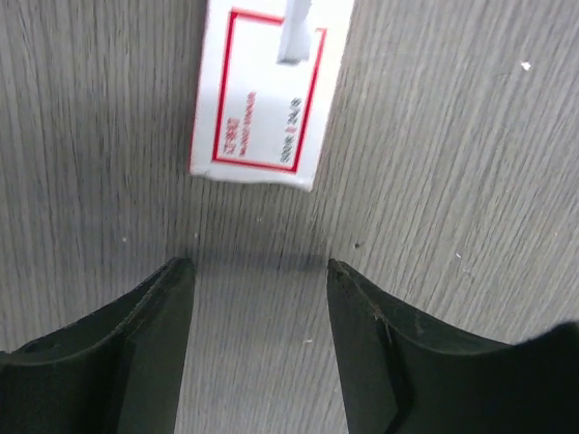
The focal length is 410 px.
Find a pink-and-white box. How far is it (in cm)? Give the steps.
Pixel: (278, 20)
Endpoints: (201, 63), (335, 79)
Span in pixels = √((335 − 201)² + (79 − 63)²) = 135 px
True span ≈ 3.8 cm
Depth = focal length × true span ÷ span in pixels = 410 × 3.8 ÷ 135 = 11.5 cm
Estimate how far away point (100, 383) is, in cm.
6.5
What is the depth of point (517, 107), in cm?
13.4
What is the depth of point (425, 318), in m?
0.090
